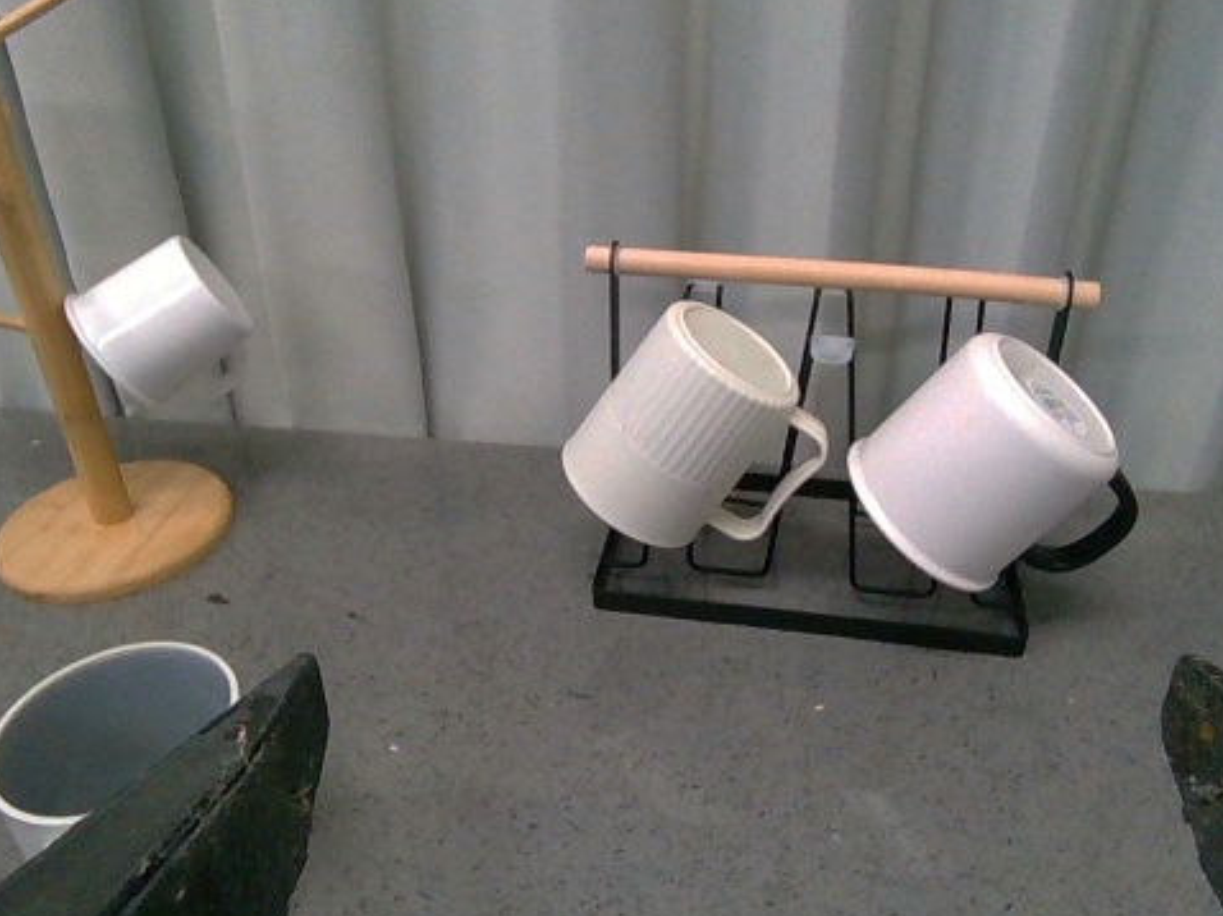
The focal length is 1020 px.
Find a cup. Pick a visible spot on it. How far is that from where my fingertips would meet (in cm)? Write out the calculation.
Where the fingertips would meet: at (721, 681), depth ~ 10.0 cm
Cup: at (704, 400), depth ~ 45.5 cm
Ahead = object depth - fingertip depth = 45.5 - 10.0 = 35.5 cm
Right of the fingertips ~ 2.0 cm
Down from the fingertips ~ -4.6 cm
Distance = sqrt(ahead**2 + right**2 + down**2) = sqrt(35.5**2 + 2.0**2 + (-4.6)**2) = 35.9 cm
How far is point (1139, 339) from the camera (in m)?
0.63
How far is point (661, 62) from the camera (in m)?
0.56
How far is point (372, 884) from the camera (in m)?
0.40
